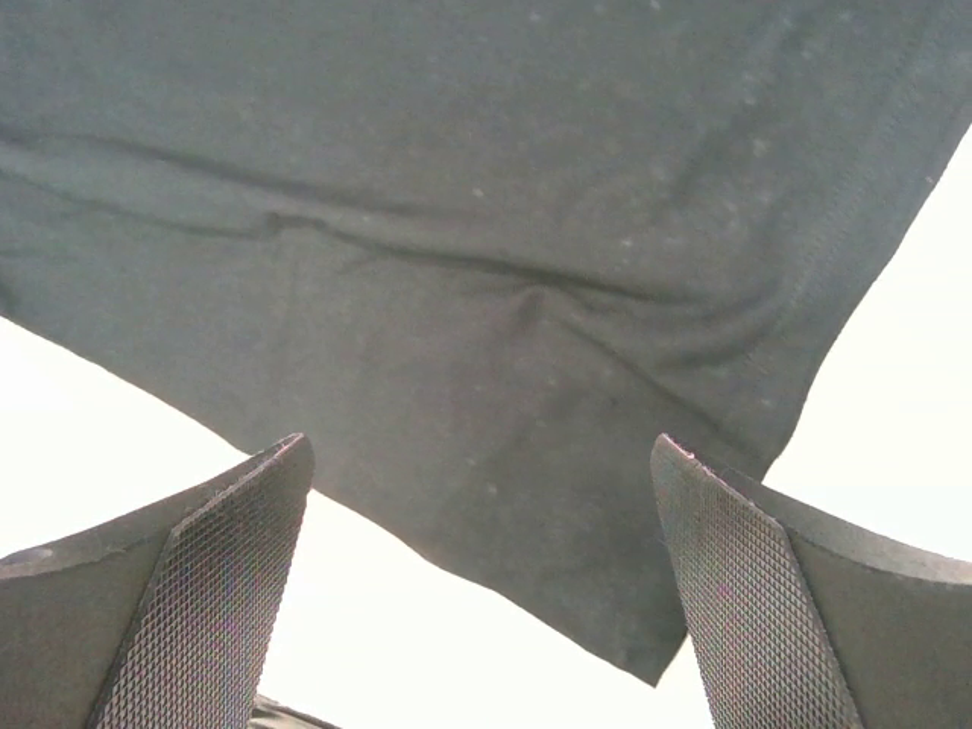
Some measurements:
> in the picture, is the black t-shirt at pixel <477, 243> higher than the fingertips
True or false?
true
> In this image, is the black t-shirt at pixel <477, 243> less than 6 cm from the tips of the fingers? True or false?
false
